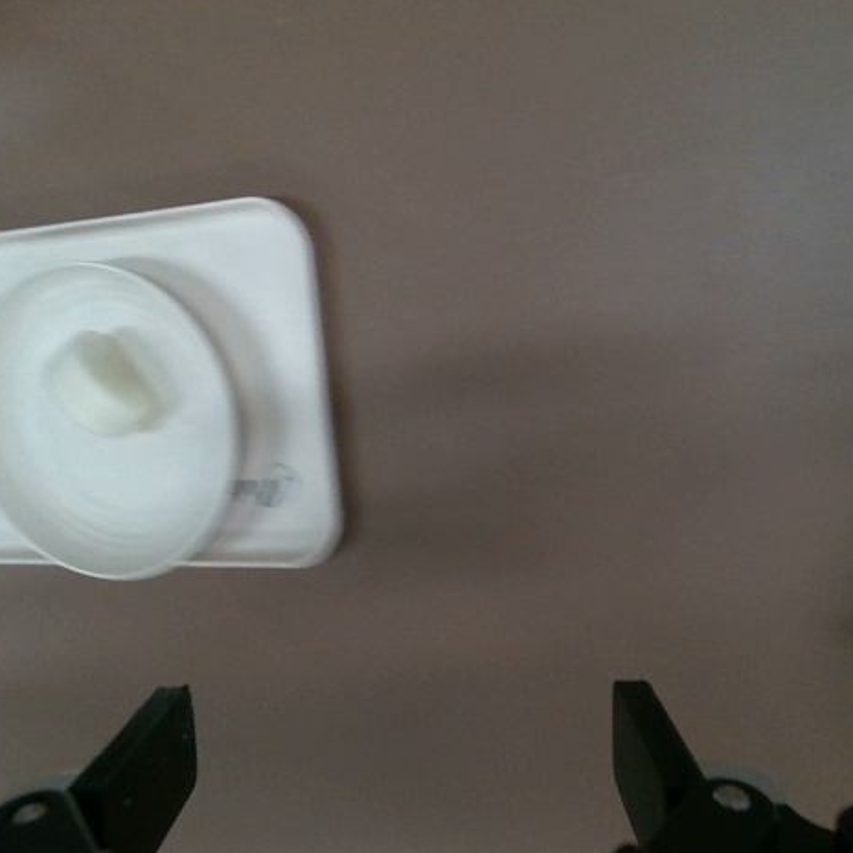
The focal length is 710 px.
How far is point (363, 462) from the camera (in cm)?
42.0
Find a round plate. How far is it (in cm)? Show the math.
Pixel: (122, 508)
Edges: (23, 286), (183, 559)
Apparent span = sqrt((183 - 23)^2 + (559 - 286)^2) = 316 px
Real span ≈ 20.0 cm
Depth = focal length * real span / apparent span = 710 * 20.0 / 316 = 44.9 cm
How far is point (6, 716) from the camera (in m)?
0.531
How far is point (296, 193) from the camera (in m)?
0.398
